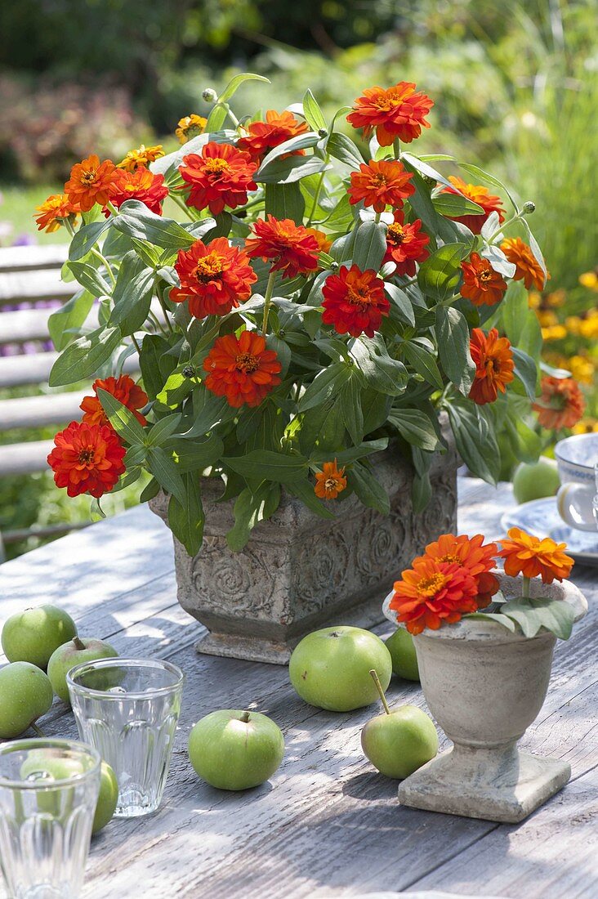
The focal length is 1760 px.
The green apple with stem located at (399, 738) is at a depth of 1073 millimetres.
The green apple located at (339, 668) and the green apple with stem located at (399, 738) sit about 96 millimetres from each other.
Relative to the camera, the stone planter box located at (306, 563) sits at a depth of 1242 millimetres.
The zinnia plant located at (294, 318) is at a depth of 1195 millimetres.
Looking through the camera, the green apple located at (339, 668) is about 1156 millimetres away.
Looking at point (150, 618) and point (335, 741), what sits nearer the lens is point (335, 741).
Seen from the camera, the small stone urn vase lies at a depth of 1038 millimetres.
